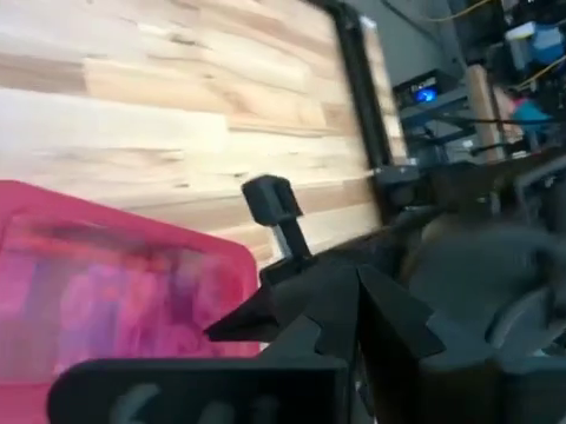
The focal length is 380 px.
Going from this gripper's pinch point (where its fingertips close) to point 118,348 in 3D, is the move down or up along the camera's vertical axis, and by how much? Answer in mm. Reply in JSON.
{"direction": "down", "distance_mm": 83}

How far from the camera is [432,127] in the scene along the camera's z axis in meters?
2.591

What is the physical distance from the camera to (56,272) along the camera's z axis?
0.286 metres

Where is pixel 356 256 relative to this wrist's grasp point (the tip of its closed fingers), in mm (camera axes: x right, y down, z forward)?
(26, 7, 126)

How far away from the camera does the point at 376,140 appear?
701 mm

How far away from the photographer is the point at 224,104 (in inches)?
17.95

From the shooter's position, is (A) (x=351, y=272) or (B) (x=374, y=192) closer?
(A) (x=351, y=272)

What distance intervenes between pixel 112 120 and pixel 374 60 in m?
0.583

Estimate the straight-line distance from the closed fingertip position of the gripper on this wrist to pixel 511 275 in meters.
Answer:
0.084

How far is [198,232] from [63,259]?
0.113 metres

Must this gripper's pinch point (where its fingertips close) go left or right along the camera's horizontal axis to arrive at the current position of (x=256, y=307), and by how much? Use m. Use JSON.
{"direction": "left", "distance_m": 0.038}

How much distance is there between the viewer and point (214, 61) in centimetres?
45.7

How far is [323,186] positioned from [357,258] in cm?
34.6

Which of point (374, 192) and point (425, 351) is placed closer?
point (425, 351)

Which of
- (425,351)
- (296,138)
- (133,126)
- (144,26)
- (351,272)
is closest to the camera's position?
(425,351)

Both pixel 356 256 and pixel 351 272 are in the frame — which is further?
pixel 356 256

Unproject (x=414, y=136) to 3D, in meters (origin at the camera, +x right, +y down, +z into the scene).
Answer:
(0.884, -0.510, 2.496)

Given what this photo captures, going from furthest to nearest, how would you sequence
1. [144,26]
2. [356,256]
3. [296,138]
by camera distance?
[296,138] > [144,26] > [356,256]

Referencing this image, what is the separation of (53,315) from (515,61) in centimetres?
404.2

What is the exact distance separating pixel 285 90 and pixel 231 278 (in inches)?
11.73

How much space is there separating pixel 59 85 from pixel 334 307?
0.335m

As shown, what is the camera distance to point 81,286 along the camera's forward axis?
0.967 ft

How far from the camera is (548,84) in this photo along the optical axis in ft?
10.762

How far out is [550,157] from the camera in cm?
19.7

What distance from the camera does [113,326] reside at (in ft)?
0.993

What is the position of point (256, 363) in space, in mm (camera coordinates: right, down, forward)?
(-2, 14, 35)

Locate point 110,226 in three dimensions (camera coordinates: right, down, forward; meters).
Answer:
(-0.135, 0.012, 0.314)
